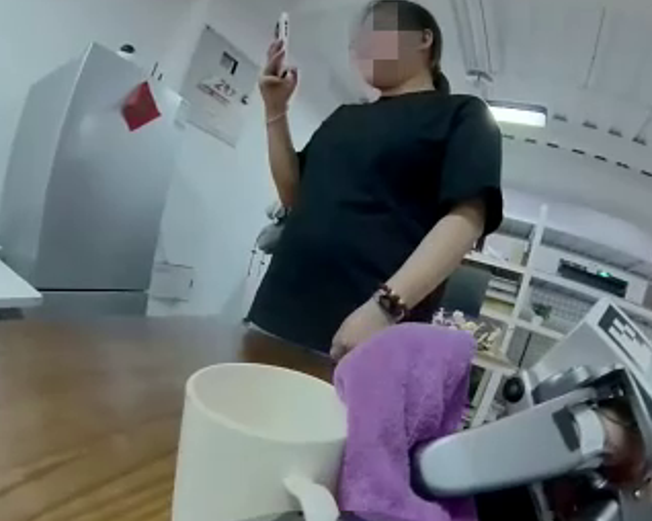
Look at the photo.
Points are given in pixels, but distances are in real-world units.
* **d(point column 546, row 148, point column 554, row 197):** 59cm
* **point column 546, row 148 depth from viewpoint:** 336cm
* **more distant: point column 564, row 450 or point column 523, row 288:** Point column 523, row 288
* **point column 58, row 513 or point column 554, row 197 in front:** Point column 58, row 513
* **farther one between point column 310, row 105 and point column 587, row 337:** Point column 310, row 105
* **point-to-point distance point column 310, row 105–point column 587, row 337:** 342cm
